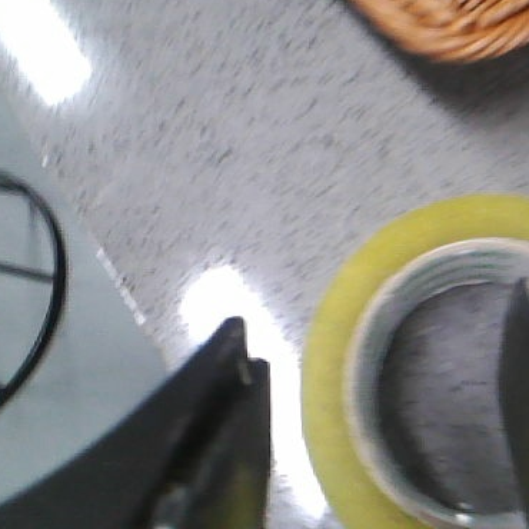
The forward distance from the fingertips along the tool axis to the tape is 10 cm.
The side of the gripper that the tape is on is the right.
